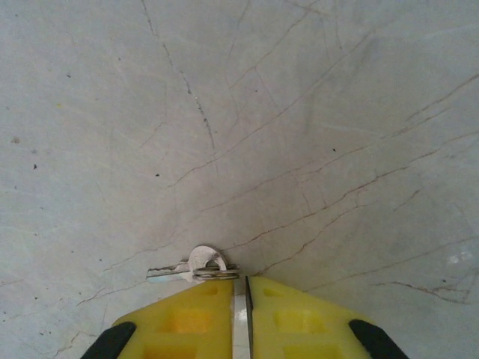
The along-axis distance from the fingertips to the key located at (183, 266) works out to 10 mm.
Horizontally, the key located at (183, 266) is offset from the gripper to the left.
